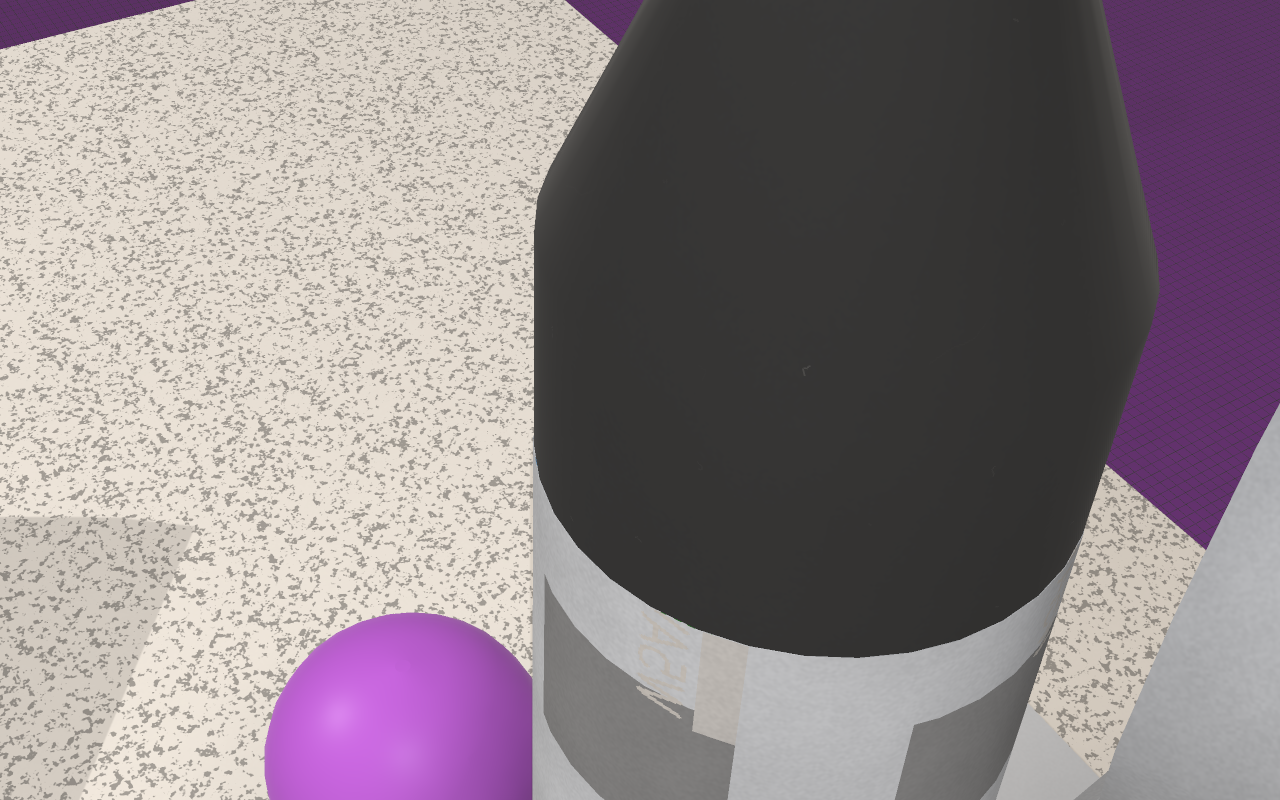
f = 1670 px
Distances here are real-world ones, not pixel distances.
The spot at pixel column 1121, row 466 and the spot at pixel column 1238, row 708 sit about 152 centimetres from each other.
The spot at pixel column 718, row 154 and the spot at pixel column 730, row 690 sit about 7 centimetres from each other.
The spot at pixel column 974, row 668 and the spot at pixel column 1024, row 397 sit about 5 centimetres from each other.
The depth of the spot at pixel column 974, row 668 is 21 centimetres.
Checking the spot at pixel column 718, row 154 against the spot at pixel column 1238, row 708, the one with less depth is the spot at pixel column 718, row 154.
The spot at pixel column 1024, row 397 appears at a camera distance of 18 centimetres.
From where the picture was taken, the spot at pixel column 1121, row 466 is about 167 centimetres away.
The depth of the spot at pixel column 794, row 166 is 17 centimetres.
